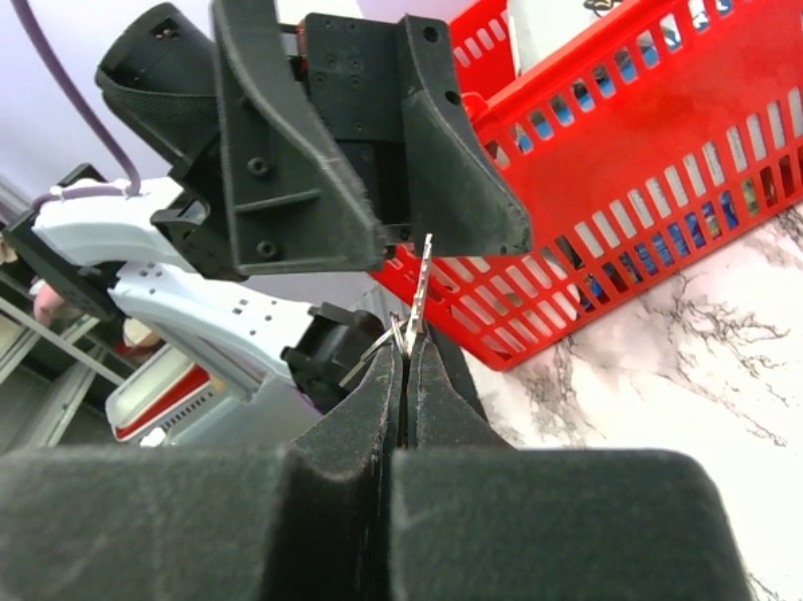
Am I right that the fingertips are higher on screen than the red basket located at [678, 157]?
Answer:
No.
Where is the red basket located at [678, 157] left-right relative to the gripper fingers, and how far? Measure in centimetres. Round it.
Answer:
Right by 18 cm.
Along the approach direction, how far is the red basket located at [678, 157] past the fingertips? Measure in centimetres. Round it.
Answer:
23 cm.
